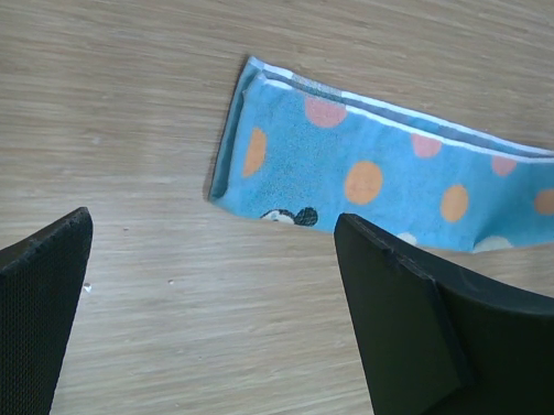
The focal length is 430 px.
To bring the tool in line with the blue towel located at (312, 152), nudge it right.
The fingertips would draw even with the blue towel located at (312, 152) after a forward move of 174 millimeters.
